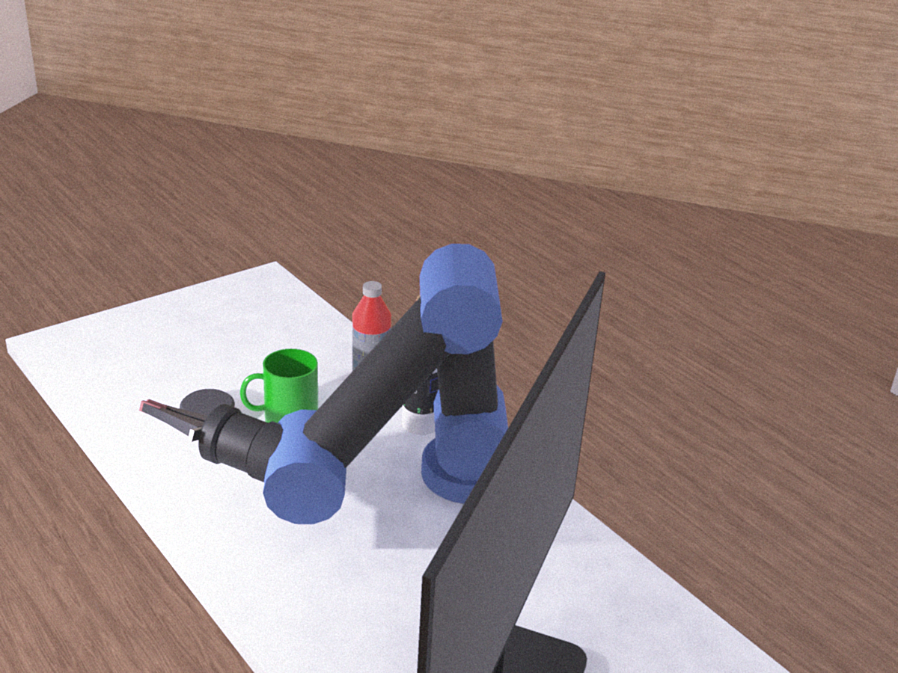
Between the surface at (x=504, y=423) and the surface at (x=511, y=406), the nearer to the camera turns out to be the surface at (x=504, y=423).
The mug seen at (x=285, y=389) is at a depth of 174 centimetres.
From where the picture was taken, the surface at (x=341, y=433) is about 151 centimetres away.
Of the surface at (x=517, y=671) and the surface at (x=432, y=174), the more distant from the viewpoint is the surface at (x=432, y=174).
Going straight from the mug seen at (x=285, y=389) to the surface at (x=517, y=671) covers 58 centimetres.
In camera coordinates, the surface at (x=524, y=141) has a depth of 434 centimetres.
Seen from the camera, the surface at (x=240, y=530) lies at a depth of 159 centimetres.
